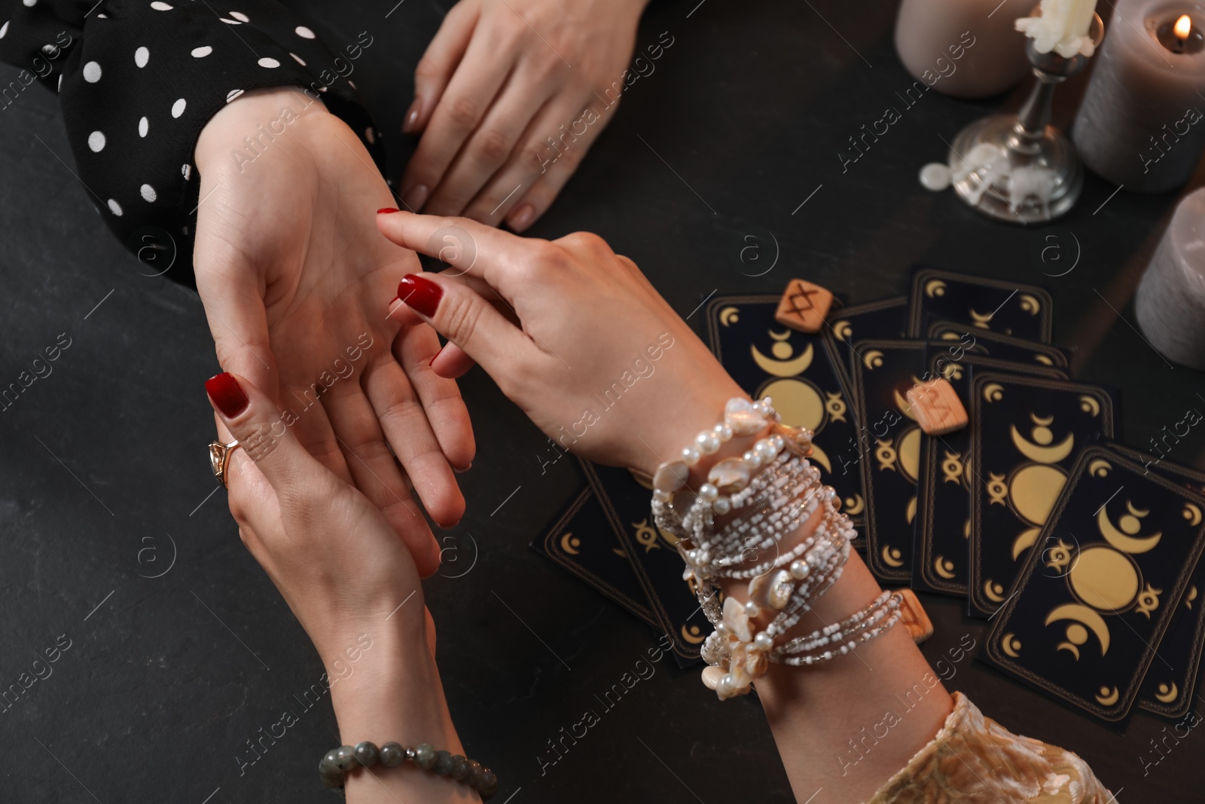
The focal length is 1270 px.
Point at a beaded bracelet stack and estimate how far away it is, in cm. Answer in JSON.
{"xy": [756, 530], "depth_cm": 42.3}
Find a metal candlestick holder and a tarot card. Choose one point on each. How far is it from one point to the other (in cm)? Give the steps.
Metal candlestick holder: at (1023, 150), depth ≈ 57.4 cm
Tarot card: at (794, 385), depth ≈ 53.7 cm
Difference across the image ≈ 15.2 cm
Depth difference = 57.4 − 53.7 = 3.7 cm
Straight-line distance = √(difference across the image² + depth difference²) = √(15.2² + 3.7²) = 15.6 cm
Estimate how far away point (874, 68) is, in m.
0.62
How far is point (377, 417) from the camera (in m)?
0.52
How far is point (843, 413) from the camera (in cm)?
53.2
